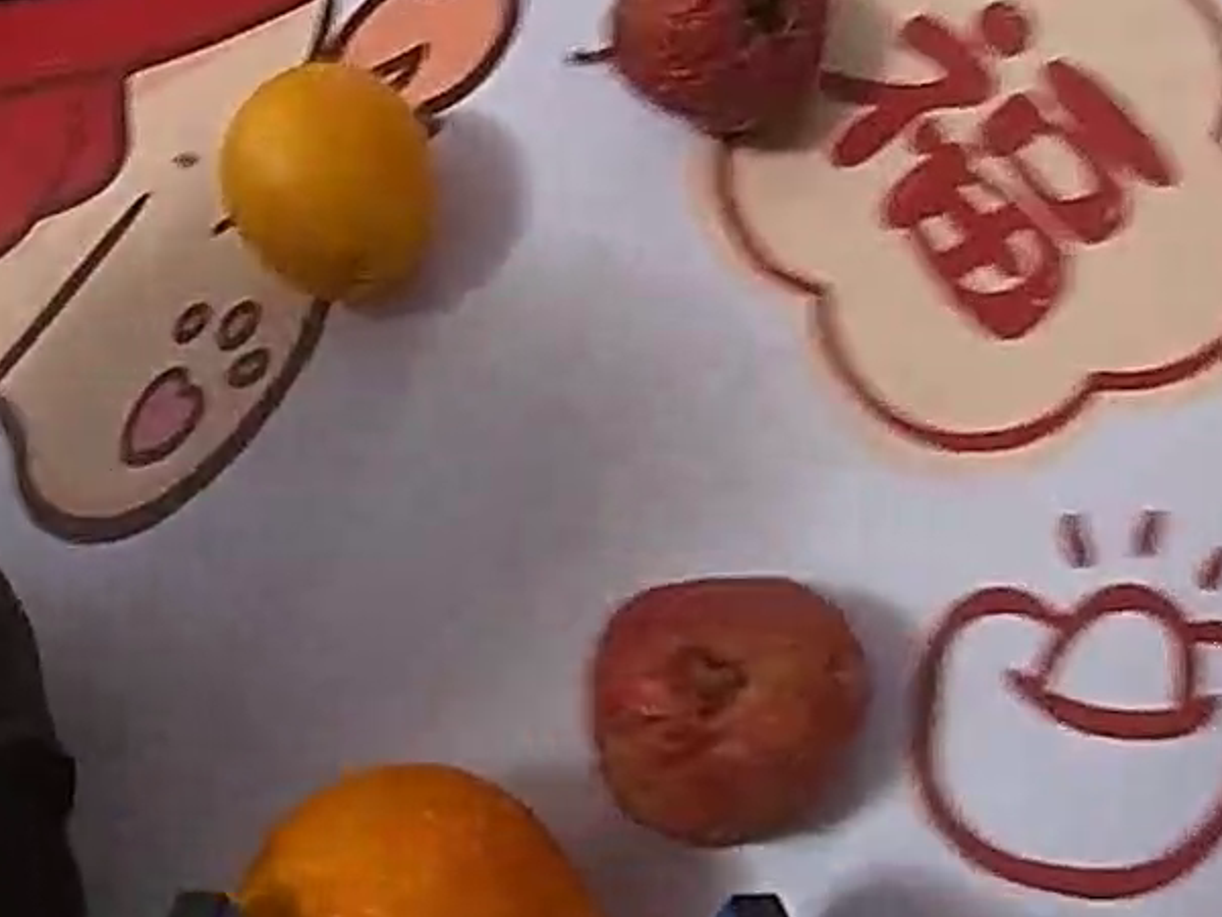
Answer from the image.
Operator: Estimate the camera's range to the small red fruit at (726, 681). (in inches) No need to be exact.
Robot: 5
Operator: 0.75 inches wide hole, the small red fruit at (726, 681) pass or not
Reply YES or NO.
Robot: NO
